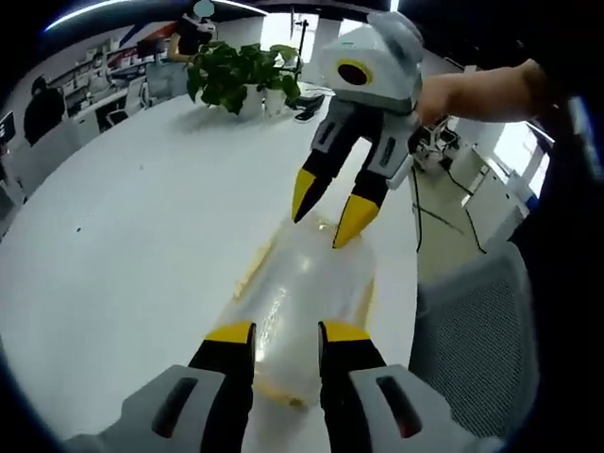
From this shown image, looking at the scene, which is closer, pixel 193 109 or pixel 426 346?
pixel 426 346

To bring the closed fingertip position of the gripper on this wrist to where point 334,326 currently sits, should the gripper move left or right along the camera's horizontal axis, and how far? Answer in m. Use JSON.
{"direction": "right", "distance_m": 0.023}

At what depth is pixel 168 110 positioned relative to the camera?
0.636 meters

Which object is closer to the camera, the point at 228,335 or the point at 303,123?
the point at 228,335

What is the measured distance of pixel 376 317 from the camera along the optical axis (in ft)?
0.748

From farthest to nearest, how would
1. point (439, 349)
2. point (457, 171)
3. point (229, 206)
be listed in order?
point (457, 171)
point (229, 206)
point (439, 349)

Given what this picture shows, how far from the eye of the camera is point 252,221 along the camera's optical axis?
0.299 metres

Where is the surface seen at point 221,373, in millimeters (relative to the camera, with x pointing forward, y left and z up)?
(56, 28, -54)

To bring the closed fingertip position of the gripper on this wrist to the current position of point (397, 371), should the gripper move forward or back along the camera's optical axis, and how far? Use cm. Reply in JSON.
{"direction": "back", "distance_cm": 7.3}

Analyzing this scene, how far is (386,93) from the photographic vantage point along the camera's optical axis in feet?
0.383

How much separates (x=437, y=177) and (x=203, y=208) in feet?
10.302

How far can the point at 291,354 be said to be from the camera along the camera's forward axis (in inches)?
7.33

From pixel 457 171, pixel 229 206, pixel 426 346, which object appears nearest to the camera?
pixel 426 346

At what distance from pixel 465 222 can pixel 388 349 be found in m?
2.546

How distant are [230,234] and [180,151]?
306mm

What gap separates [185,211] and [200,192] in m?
0.050

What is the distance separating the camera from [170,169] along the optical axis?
356 millimetres

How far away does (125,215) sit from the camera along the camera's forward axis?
0.851ft

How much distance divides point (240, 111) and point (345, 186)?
0.423 meters

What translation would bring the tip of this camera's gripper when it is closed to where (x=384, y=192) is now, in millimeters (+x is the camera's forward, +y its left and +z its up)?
(21, -72, 79)

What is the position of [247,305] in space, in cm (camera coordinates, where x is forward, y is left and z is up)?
(21.6, 5.7, -8.9)

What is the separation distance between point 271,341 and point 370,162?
202 mm

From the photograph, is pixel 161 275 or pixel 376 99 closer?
pixel 376 99

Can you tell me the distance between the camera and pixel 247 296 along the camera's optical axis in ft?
0.731

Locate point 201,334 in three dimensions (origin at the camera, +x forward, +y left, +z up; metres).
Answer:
(0.181, 0.105, -0.117)

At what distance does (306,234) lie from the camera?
0.301 metres

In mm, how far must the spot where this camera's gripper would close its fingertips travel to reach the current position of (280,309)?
107
